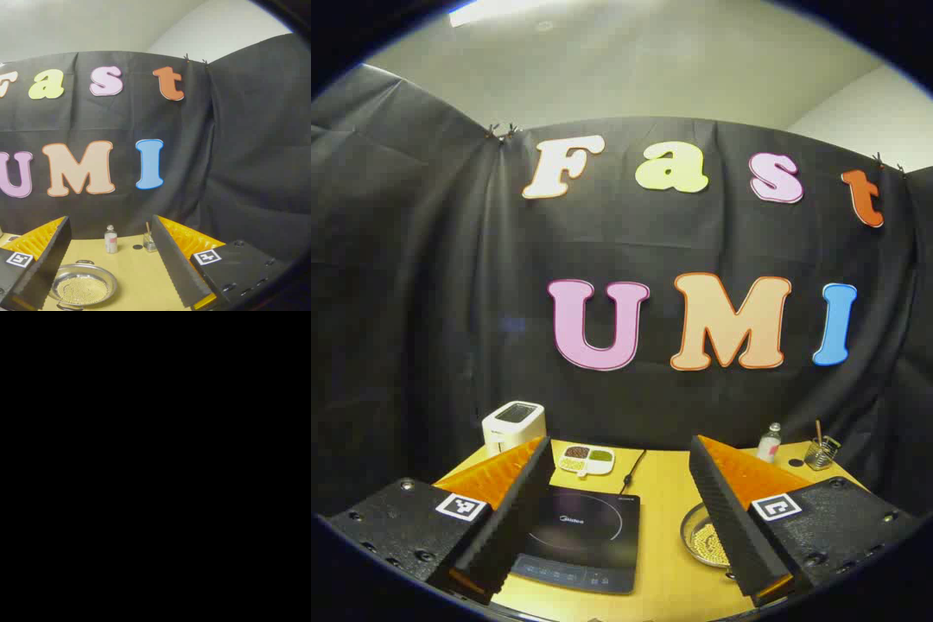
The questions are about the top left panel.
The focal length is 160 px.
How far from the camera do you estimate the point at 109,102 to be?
89.7cm

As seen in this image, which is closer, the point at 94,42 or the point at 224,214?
the point at 224,214

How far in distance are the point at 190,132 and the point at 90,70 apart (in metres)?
0.86

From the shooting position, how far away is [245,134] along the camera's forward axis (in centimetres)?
94.8

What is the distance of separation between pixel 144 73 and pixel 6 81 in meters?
1.01

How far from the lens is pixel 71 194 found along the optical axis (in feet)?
2.49

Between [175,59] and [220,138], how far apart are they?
2.997 ft

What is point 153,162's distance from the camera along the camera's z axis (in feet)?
3.24

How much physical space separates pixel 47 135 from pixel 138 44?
360.9cm

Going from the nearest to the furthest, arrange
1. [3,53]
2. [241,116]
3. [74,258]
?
[74,258], [241,116], [3,53]

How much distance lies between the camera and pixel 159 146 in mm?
1015

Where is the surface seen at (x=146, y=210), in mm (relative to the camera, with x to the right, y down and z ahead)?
(-40, 395, 958)

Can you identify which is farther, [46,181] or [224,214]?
[224,214]

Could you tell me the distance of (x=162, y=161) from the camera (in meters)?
1.04

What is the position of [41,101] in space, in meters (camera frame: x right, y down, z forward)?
(-0.644, -0.369, 0.702)

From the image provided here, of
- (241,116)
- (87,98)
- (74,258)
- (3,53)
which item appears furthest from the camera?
(3,53)

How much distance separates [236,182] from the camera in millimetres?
942

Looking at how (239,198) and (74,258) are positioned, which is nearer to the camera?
(74,258)

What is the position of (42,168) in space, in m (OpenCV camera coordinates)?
(-0.597, 0.083, 0.695)

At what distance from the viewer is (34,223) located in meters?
0.65

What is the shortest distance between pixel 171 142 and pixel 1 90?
1252 millimetres

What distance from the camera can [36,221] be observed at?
658 millimetres

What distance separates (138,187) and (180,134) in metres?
0.52
